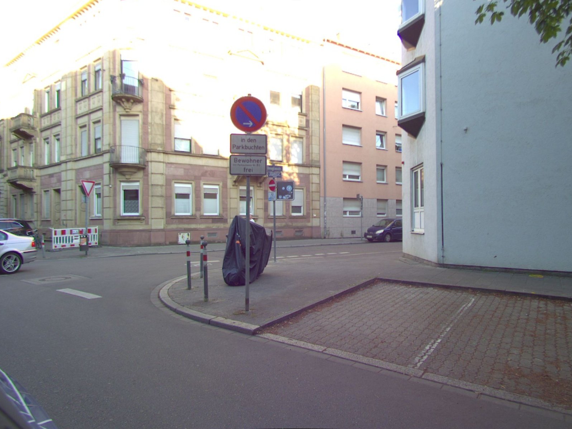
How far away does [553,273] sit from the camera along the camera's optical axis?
7.96 meters

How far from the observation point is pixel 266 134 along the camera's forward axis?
5631 mm

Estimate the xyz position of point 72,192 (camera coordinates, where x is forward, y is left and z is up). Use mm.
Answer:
(22650, 13264, 1338)

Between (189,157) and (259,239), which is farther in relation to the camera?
(189,157)

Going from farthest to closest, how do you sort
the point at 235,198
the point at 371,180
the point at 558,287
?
the point at 371,180
the point at 235,198
the point at 558,287

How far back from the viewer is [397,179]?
31090 millimetres

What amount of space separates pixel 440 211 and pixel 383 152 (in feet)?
67.3

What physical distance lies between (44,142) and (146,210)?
12.0 meters

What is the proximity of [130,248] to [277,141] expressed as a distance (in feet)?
36.9

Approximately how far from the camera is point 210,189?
71.6ft

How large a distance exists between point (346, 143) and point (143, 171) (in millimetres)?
14822

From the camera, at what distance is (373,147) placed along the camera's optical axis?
93.4ft

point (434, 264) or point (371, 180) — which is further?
point (371, 180)

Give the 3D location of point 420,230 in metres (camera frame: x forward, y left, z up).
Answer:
(11.30, -4.33, -0.51)

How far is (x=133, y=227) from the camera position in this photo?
19469 millimetres

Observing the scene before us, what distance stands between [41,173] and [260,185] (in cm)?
1583

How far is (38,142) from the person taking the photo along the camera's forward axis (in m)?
26.0

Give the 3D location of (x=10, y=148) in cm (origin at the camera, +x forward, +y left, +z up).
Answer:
(2959, 2219, 520)

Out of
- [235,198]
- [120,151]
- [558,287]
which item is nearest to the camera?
[558,287]

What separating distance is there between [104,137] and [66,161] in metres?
4.82

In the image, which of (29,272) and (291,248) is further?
(291,248)

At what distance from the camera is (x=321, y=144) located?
2580cm

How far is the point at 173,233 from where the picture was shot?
20378mm
